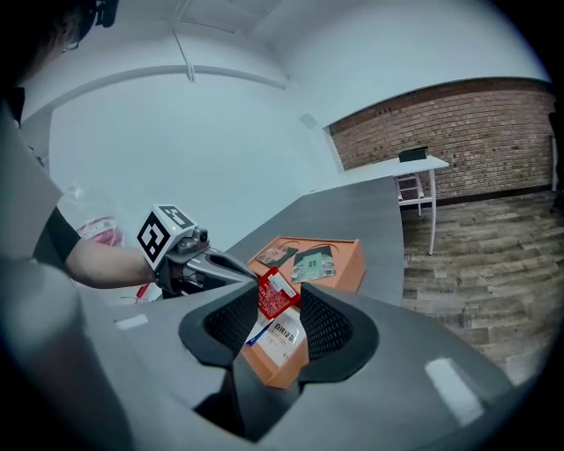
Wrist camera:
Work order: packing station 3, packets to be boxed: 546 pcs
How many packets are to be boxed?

The work order says 546 packets are to be boxed.

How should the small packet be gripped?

Grip it gently by its edges so that it isn't crushed or torn.

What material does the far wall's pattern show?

Brick

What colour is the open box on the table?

The open box is orange.

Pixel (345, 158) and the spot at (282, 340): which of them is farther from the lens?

pixel (345, 158)

